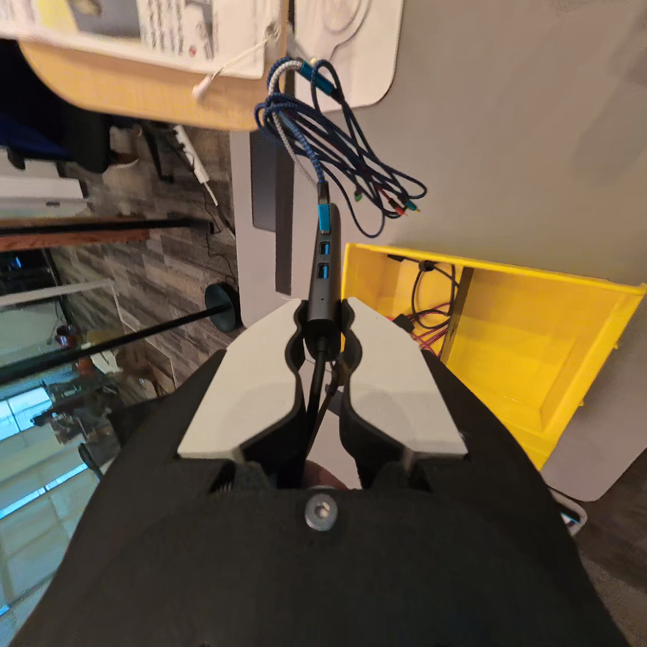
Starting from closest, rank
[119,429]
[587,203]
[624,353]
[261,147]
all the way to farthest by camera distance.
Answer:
[587,203] < [624,353] < [261,147] < [119,429]

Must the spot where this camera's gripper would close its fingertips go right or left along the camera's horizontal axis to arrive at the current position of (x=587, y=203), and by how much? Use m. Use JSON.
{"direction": "right", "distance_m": 0.278}

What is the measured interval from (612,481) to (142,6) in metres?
0.730

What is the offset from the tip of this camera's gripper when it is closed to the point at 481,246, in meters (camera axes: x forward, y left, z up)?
(0.214, -0.208, 0.091)

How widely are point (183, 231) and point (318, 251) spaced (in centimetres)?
230.1

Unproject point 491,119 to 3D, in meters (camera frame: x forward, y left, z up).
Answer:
(0.310, -0.192, 0.233)

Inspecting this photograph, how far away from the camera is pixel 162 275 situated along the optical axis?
253.6cm

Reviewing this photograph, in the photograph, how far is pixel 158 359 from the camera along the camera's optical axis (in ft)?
11.006

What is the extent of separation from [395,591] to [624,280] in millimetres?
405

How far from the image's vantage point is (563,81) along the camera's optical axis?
269mm

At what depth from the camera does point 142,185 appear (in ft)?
7.250

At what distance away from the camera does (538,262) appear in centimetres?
32.6

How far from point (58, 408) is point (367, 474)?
21.740 feet

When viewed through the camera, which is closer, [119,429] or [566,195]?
[566,195]

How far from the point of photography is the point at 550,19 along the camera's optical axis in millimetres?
262

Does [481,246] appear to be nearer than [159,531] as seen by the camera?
No

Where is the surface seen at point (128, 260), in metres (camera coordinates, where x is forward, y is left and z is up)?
(2.911, 2.087, 0.670)

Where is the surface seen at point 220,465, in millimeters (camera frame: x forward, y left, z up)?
(60, 23, -32)

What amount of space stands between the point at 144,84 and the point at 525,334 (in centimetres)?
51.3

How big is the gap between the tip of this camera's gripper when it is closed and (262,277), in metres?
0.532

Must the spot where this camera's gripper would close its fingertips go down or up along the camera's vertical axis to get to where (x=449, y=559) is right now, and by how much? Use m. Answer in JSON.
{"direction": "down", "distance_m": 0.048}

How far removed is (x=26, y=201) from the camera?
2.714 metres

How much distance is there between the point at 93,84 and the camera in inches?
10.31

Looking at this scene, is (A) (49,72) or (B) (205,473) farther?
(A) (49,72)

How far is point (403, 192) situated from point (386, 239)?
192mm

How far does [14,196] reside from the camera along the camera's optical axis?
2.585m

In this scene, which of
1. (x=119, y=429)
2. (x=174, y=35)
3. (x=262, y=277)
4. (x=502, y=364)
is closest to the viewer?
(x=174, y=35)
